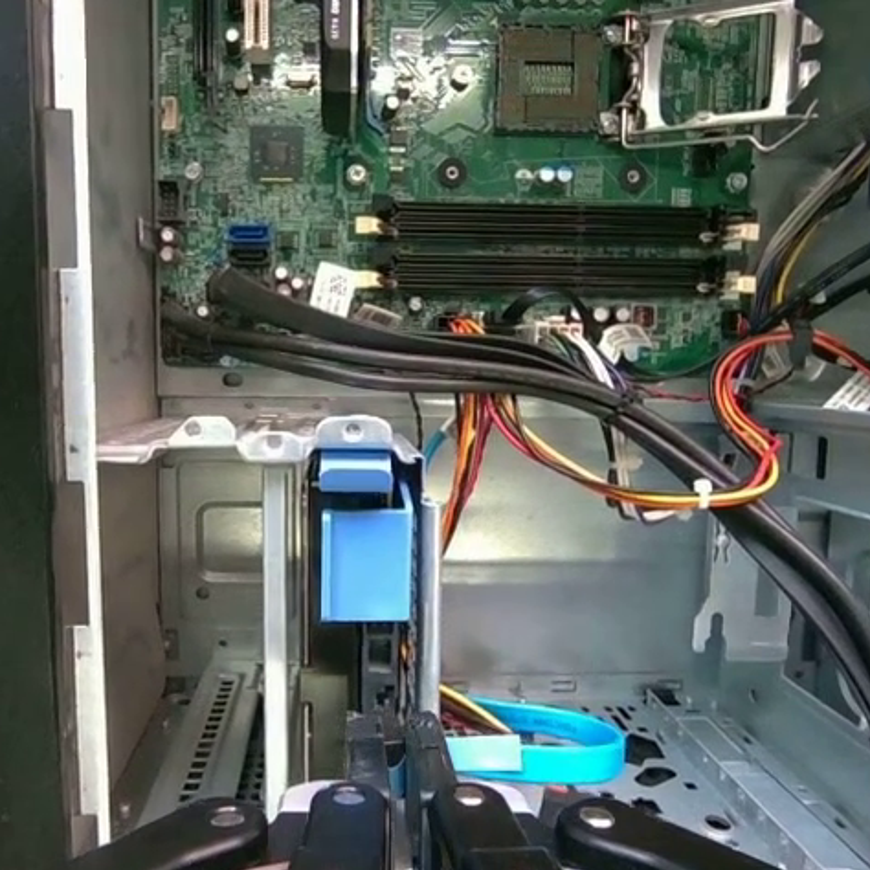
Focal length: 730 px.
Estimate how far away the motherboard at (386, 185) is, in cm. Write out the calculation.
Real size ≈ 24.1 cm
Endpoints: (156, 185), (747, 185)
Apparent size = 747 - 156 = 591 px
Distance = focal length * real size / apparent size = 730 * 24.1 / 591 = 29.8 cm
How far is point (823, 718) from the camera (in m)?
0.257
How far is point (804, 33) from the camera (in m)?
0.265
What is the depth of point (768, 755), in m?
0.285
